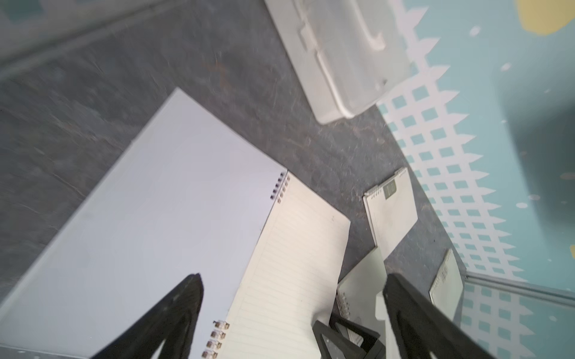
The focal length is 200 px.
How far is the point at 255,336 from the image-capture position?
0.902 feet

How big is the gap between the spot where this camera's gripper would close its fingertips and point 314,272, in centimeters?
27.7

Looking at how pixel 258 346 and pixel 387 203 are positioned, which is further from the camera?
pixel 387 203

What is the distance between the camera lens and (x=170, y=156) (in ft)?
0.792

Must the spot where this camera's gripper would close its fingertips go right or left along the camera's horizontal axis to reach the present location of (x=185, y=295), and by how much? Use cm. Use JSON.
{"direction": "left", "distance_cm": 4.3}

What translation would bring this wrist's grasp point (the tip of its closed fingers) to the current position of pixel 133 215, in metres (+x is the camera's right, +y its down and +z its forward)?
(-0.168, -0.009, 0.120)

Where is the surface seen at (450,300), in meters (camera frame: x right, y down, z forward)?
(0.512, 0.380, 0.642)

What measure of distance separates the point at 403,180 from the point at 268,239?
424mm

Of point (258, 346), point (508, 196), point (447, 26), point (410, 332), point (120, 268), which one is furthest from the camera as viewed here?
point (508, 196)

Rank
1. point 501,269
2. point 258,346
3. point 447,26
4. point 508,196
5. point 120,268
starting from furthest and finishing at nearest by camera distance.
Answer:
point 501,269 → point 508,196 → point 447,26 → point 258,346 → point 120,268

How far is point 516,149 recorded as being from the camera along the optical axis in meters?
0.462

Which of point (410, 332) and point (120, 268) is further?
point (120, 268)

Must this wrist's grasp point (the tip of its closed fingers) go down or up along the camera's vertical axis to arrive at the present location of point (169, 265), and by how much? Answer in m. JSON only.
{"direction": "down", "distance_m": 0.047}

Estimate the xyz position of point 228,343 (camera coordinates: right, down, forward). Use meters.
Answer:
(-0.079, 0.201, 0.255)

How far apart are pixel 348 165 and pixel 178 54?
13.64 inches

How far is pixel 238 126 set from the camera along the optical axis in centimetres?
29.7

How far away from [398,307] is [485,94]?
55.0 cm

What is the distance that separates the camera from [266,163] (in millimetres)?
316

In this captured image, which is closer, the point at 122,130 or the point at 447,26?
the point at 122,130

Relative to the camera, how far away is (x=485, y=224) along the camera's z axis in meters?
0.638

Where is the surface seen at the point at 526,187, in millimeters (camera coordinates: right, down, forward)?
(593, 32, 503)

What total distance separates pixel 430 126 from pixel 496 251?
51.3 centimetres

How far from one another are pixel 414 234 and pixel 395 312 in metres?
0.584

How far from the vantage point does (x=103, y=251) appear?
0.652ft

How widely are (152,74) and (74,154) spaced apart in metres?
0.115

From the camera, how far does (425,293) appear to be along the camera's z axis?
567mm

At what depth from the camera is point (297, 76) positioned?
0.373 metres
